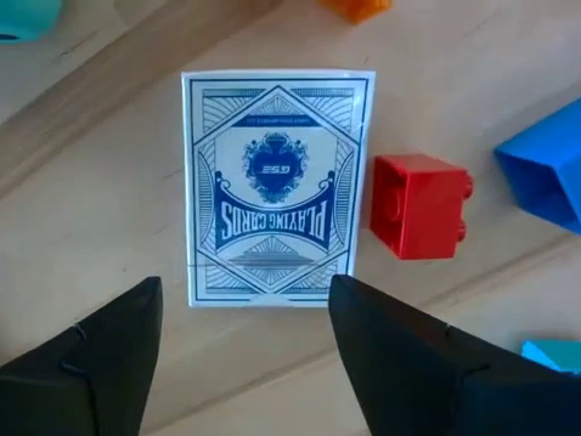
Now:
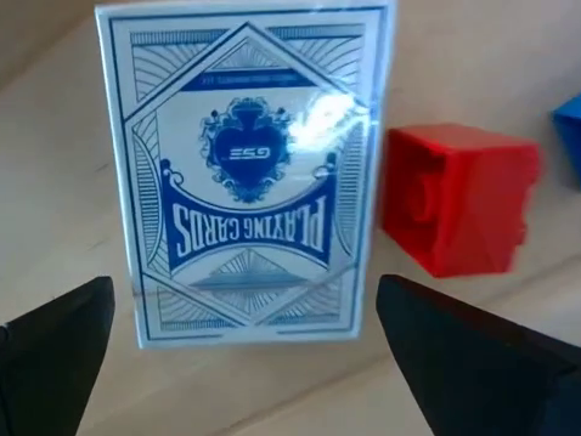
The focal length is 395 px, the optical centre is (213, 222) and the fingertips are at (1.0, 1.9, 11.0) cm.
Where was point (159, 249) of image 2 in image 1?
[209, 233]
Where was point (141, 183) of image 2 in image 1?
[201, 187]
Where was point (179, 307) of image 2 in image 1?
[220, 277]
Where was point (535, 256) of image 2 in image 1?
[480, 254]
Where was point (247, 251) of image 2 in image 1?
[270, 237]
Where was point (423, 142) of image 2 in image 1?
[393, 166]
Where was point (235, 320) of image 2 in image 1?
[259, 288]
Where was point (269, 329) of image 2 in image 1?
[283, 297]
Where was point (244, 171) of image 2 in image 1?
[272, 181]
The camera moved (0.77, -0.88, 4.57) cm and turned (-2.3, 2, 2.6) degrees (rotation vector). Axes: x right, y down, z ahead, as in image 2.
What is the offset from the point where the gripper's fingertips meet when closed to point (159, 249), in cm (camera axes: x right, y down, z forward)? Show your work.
Match in image 1: (209, 233)
Lens distortion: small
Corrected for the turn = (209, 233) rotated by (2.3, -2, -2.6) degrees = (195, 218)
Shift in x = 195 - 159 = 36 px
Pixels from centre = 195 - 213 = -18 px
Depth = (focal length * move right - pixels from centre * move ahead) / shift = (395 * 0.77 - (-18) * 4.57) / 36 = (304.15 - (-82.26)) / 36 = 386.41 / 36 = 10.7 cm
Right of the camera = (x - centre x) * depth / focal length = (159 - 213) * 10.7 / 395 = -1.5 cm
Down from the camera = (y - centre y) * depth / focal length = (249 - 222) * 10.7 / 395 = 0.7 cm
Offset = (right, down, depth) - fingertips = (-1.5, 0.7, 10.7) - (1.0, 1.9, 11.0) = (-2.5, -1.2, -0.3) cm
Between the fingers? maybe
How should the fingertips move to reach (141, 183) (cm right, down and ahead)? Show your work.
Match in image 1: (201, 187)
Lens distortion: small
Corrected for the turn = (201, 187) rotated by (2.3, -2, -2.6) degrees = (185, 172)
Shift in x = 185 - 141 = 44 px
Pixels from centre = 185 - 213 = -28 px
Depth = (focal length * move right - pixels from centre * move ahead) / shift = (395 * 0.77 - (-28) * 4.57) / 44 = (304.15 - (-127.96)) / 44 = 432.11 / 44 = 9.8 cm
Right of the camera = (x - centre x) * depth / focal length = (141 - 213) * 9.8 / 395 = -1.8 cm
Down from the camera = (y - centre y) * depth / focal length = (183 - 222) * 9.8 / 395 = -1.0 cm
Offset = (right, down, depth) - fingertips = (-1.8, -1.0, 9.8) - (1.0, 1.9, 11.0) = (-2.8, -2.9, -1.2) cm
Between the fingers? no
